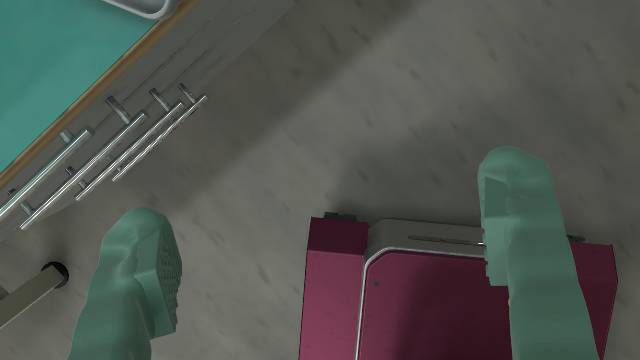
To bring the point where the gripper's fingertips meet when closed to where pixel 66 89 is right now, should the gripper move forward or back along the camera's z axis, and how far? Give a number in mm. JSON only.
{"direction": "forward", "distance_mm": 222}

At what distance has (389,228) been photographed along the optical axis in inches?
40.62

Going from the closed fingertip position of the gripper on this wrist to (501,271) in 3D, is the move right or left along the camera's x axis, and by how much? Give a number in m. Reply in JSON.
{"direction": "right", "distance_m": 0.040}

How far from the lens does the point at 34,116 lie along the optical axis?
0.401m

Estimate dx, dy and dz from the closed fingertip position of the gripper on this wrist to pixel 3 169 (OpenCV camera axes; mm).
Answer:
(-224, -18, 238)

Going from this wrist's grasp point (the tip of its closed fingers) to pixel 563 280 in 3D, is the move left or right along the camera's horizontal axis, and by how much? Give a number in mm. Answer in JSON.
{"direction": "right", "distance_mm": 42}

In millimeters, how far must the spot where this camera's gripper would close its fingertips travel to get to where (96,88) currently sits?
284

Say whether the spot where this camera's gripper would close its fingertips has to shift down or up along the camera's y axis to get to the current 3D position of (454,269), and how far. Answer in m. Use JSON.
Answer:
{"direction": "down", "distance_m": 0.130}

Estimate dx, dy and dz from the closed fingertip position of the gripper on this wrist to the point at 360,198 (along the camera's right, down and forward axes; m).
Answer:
(0.080, 0.027, 1.006)

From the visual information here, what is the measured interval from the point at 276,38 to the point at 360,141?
256mm

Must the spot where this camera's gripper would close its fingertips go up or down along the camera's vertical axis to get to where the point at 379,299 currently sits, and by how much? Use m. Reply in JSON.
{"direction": "down", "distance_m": 0.181}

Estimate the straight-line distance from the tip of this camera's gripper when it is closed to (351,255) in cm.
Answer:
83.6

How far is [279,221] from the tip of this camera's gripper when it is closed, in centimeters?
103.5

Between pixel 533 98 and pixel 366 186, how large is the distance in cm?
35.9

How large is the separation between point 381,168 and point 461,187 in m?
0.162

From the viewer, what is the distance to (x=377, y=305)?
3.088 feet

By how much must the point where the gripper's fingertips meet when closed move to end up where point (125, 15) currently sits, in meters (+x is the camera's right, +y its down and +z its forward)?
(-0.128, -0.118, 0.209)

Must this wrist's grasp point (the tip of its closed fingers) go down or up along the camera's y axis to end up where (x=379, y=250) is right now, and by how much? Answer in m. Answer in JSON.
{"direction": "down", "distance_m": 0.102}

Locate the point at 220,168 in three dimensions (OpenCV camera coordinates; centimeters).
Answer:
(-20.2, -2.3, 118.7)

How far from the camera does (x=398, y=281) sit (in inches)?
36.63
